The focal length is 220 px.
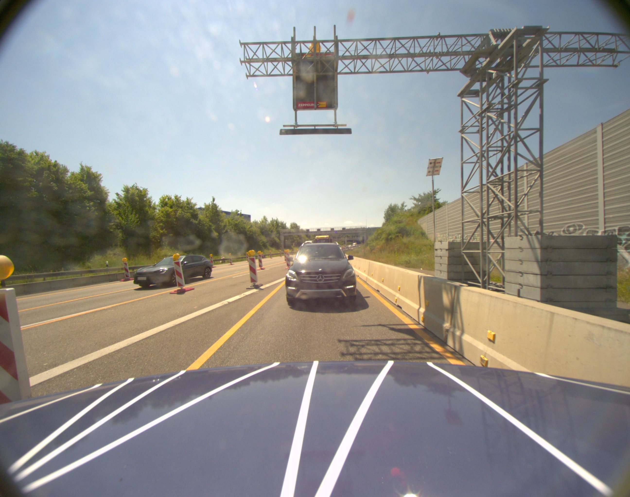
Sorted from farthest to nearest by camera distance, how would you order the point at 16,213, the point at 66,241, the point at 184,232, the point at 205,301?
the point at 184,232 > the point at 66,241 > the point at 16,213 > the point at 205,301

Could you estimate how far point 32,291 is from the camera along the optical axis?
1079 cm

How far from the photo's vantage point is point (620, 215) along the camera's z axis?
26.2ft

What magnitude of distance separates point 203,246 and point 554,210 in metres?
43.5

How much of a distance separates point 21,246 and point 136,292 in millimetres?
18780

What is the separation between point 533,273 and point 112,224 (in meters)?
38.4

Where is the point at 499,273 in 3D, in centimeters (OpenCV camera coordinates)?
(437, 54, 528)

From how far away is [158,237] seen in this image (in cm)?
3241

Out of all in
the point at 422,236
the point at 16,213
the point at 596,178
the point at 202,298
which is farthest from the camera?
the point at 422,236

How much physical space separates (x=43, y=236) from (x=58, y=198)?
375cm

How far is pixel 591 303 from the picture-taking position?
153 inches

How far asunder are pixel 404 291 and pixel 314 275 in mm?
2238

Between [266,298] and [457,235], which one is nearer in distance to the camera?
[266,298]

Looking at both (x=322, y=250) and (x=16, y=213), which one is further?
(x=16, y=213)

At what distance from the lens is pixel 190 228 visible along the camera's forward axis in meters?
38.5

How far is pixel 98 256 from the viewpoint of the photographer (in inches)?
895

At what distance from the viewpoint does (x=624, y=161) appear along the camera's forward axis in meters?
7.83

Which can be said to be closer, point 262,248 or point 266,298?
point 266,298

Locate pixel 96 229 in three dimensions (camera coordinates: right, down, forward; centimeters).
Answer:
(-2500, -249, 2515)

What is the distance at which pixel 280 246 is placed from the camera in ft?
244

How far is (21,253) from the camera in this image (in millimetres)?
18114

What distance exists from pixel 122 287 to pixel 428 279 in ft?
53.4

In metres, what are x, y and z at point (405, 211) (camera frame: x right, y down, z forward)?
(18.65, -8.17, 46.34)
